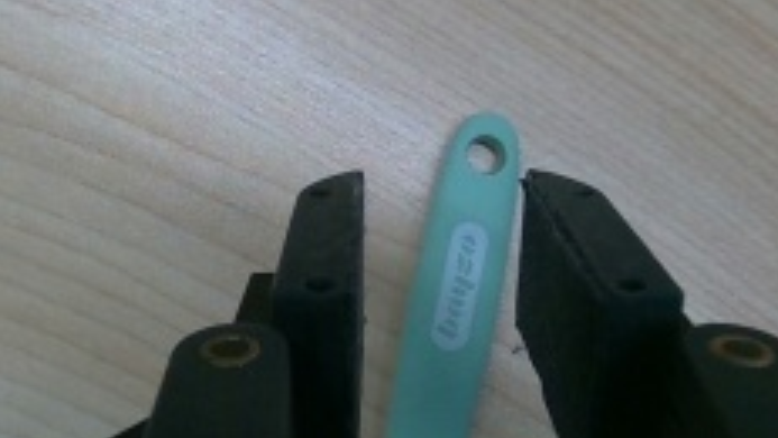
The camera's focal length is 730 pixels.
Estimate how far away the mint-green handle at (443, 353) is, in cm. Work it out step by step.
Physical span: about 1.7 cm
Endpoints: (404, 346), (487, 362)
Span in the image = sqrt((487 - 404)^2 + (362 - 346)^2) = 85 px
Distance from the camera = focal length * physical span / span in the image = 730 * 1.7 / 85 = 14.6 cm
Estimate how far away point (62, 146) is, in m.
0.147
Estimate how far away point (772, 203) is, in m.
0.154
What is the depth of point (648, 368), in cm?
7.4
